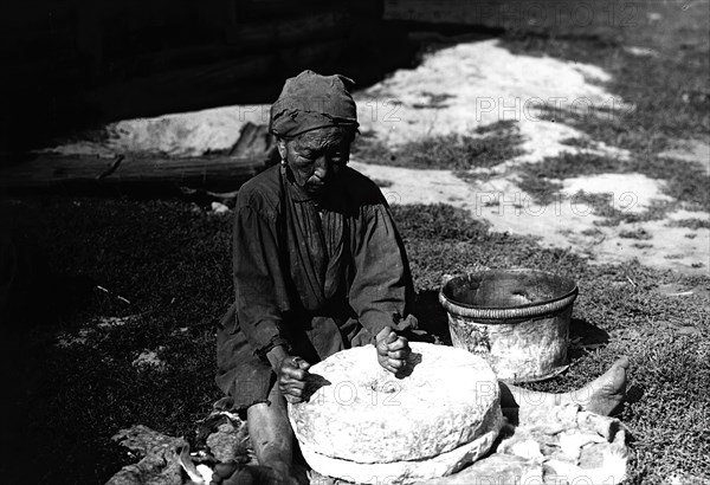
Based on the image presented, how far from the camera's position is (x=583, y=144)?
948 centimetres

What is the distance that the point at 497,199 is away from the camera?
7.92 metres

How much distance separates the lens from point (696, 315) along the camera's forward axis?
17.4 ft

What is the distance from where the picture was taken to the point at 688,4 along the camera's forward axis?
1836 cm

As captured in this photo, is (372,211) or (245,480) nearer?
(245,480)

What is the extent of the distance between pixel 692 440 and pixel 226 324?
7.18ft

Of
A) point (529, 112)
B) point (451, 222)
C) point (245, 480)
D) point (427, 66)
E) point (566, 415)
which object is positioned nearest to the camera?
point (245, 480)

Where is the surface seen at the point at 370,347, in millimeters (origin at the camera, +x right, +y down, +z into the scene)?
(71, 464, 3869)

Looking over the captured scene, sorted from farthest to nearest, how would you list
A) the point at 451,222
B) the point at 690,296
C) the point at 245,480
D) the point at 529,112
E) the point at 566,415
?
the point at 529,112, the point at 451,222, the point at 690,296, the point at 566,415, the point at 245,480

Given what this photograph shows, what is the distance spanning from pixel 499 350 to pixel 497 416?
855mm

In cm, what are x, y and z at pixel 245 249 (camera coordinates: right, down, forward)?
(-49, 3, 389)

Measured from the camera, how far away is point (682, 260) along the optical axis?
6.46 m

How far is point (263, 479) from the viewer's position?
320 cm

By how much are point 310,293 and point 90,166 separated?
4106mm

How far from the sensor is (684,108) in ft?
36.7

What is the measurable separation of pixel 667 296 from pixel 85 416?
3690 mm

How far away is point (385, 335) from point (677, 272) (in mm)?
3294

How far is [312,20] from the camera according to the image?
11.6 metres

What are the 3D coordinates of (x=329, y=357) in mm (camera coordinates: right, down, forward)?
(-110, 501, 3791)

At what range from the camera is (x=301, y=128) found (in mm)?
3674

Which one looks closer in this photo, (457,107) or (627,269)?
(627,269)

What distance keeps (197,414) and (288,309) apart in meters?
0.78

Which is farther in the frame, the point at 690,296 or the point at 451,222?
the point at 451,222
